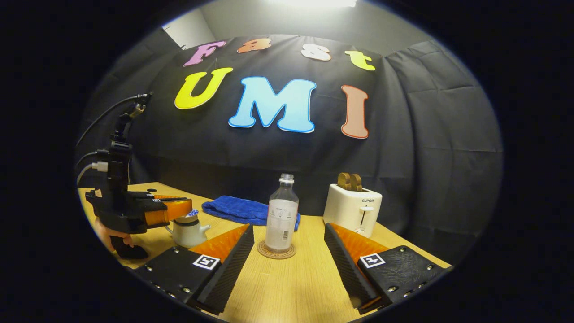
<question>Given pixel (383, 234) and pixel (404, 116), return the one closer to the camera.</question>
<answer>Pixel (383, 234)</answer>
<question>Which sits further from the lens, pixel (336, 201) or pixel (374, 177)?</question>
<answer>Pixel (374, 177)</answer>
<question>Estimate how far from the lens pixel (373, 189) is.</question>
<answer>55.9 centimeters</answer>
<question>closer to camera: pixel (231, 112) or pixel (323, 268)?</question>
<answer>Pixel (323, 268)</answer>
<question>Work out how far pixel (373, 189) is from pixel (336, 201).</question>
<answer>31.0 centimeters</answer>
